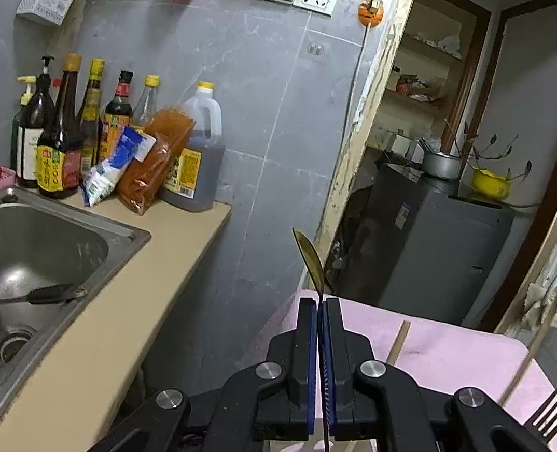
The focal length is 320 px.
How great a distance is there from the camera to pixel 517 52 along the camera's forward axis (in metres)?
1.191

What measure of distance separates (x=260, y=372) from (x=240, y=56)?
26.02 inches

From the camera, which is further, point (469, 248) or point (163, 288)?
point (469, 248)

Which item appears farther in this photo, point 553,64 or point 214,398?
point 553,64

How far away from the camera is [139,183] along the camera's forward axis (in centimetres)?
55.1

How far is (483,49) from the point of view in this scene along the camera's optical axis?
150.5 centimetres

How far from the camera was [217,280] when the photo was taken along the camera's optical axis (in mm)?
793

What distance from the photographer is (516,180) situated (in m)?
1.148

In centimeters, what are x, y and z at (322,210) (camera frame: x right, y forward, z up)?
(9.8, 71.7, 3.4)

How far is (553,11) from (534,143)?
0.767 metres

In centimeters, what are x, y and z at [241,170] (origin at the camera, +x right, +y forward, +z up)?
(-8.2, 69.2, 12.1)

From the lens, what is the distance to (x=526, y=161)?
1096 millimetres

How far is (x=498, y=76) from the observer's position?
138.7cm

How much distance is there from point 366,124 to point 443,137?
56.93 inches

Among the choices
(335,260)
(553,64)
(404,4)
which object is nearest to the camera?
(404,4)

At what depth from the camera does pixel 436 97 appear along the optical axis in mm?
1775

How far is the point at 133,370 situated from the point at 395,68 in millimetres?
2084
